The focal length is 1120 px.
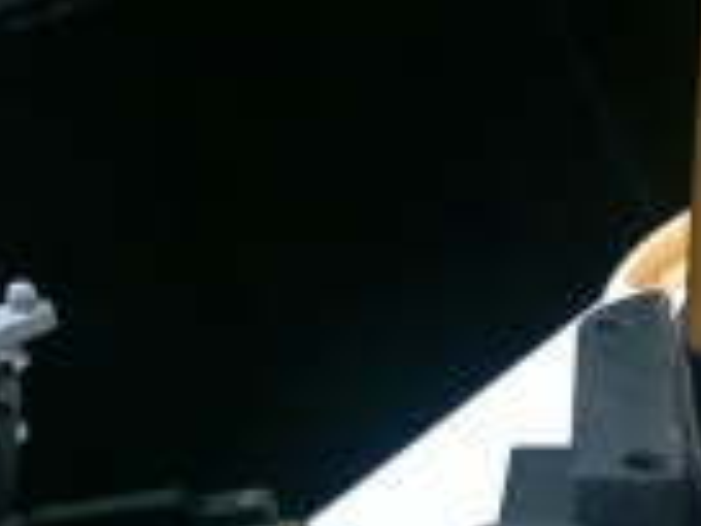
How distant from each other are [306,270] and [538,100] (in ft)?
1.132

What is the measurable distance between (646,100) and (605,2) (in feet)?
0.416

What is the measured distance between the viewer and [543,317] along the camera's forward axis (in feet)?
4.216

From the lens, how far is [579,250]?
1311 mm

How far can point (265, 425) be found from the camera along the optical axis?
1145 mm

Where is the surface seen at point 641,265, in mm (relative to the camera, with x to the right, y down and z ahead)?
(81, 0, 306)

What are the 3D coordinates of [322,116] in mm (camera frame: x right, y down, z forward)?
(-21, -146, 1183)

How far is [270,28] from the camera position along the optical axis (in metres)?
1.163

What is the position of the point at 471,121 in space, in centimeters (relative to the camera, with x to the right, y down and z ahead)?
(13.6, -15.6, 125.6)

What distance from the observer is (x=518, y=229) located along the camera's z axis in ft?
4.188

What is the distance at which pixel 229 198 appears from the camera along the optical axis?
1140 millimetres

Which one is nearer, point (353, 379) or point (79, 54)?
point (79, 54)

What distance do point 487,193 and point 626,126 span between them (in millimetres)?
219

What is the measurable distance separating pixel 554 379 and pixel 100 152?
0.652m

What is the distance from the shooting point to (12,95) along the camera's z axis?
3.512 feet

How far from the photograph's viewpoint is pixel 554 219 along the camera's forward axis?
1.297 metres

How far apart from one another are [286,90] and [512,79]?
0.883 ft

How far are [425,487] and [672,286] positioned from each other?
0.759ft

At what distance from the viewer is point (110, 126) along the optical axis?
43.37 inches
